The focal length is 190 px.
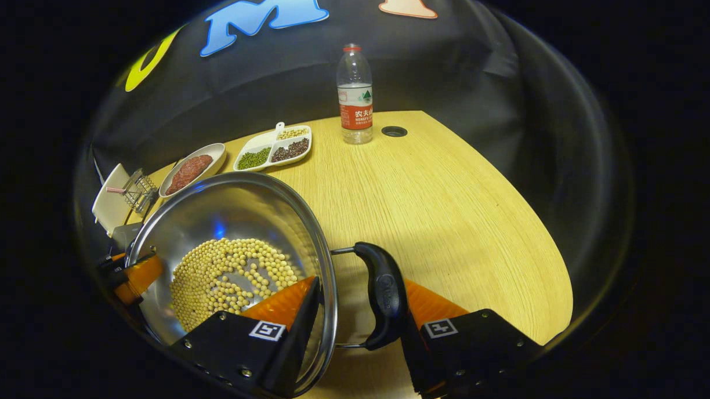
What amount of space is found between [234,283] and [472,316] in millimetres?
212

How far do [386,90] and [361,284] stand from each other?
49.8cm

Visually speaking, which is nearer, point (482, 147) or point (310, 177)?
point (310, 177)

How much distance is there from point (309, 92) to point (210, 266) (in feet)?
1.506

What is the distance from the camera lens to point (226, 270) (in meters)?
0.159

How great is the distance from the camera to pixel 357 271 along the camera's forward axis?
0.533ft

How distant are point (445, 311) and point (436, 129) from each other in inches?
16.43

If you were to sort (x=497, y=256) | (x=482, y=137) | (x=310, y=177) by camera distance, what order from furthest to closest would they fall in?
(x=482, y=137) → (x=310, y=177) → (x=497, y=256)

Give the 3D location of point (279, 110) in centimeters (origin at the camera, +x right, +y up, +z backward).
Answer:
(-19.5, 26.4, -40.5)

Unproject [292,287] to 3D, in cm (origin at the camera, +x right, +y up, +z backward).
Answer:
(-4.3, -7.0, -11.2)

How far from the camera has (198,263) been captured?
0.158 metres

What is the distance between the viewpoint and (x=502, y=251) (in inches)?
6.09

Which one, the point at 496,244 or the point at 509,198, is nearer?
the point at 496,244

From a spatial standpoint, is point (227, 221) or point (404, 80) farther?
point (404, 80)

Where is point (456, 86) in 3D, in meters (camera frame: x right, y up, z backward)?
(0.300, 0.378, -0.391)

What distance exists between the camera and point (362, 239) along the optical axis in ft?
0.619

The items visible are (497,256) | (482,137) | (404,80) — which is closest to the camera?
(497,256)

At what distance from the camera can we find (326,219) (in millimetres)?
212

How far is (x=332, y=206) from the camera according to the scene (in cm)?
22.6

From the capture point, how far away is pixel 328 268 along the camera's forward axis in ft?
0.350

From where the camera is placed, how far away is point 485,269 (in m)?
0.145

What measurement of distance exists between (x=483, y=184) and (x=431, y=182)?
0.298ft

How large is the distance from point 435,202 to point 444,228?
43mm
